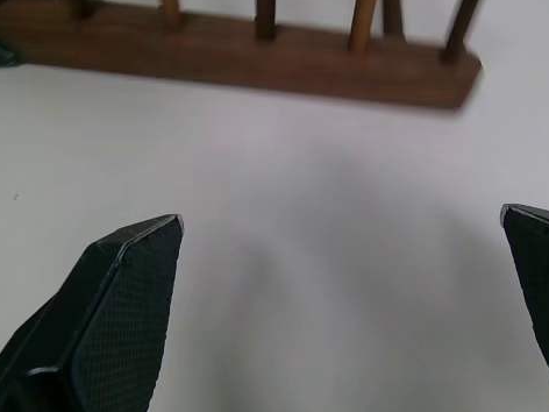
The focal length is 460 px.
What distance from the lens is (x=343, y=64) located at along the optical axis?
184 millimetres

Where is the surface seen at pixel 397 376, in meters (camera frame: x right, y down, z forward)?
(0.035, 0.049, 0.131)

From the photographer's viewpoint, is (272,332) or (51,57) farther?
(51,57)

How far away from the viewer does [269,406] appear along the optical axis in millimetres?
128

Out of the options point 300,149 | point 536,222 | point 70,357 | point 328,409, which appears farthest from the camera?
point 300,149

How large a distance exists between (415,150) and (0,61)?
0.182 meters

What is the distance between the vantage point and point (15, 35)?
0.199m

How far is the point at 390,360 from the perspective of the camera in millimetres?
134

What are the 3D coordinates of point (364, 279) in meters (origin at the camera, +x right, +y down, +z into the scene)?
(0.029, 0.024, 0.149)

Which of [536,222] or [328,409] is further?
[328,409]

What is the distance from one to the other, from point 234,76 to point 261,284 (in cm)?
9.4

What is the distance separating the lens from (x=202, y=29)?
192mm

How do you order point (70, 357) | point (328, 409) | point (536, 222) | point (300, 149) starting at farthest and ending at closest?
point (300, 149)
point (328, 409)
point (536, 222)
point (70, 357)

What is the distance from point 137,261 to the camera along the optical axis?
0.256ft

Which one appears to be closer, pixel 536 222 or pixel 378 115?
pixel 536 222

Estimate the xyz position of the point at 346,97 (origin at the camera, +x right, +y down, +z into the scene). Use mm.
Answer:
(31, -47, 195)

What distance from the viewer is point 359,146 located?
181 millimetres

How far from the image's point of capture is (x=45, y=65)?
209 mm

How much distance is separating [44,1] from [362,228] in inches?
6.63

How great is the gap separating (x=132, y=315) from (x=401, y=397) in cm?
8.6

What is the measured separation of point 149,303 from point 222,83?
0.136 metres

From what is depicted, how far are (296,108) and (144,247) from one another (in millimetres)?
125

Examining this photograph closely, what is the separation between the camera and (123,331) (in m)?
0.071
